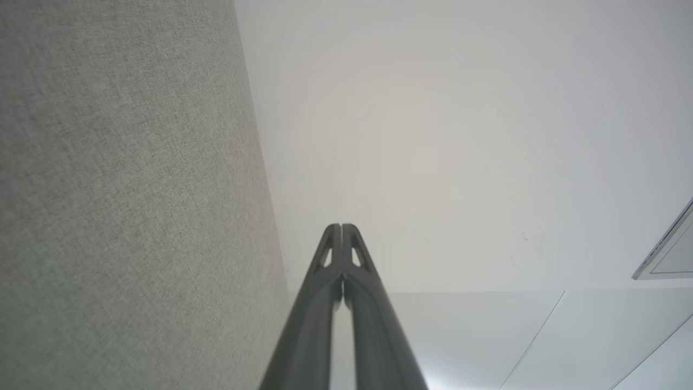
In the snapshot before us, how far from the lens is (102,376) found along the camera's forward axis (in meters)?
0.136

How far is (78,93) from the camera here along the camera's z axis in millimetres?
127

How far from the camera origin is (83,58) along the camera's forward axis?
0.423ft
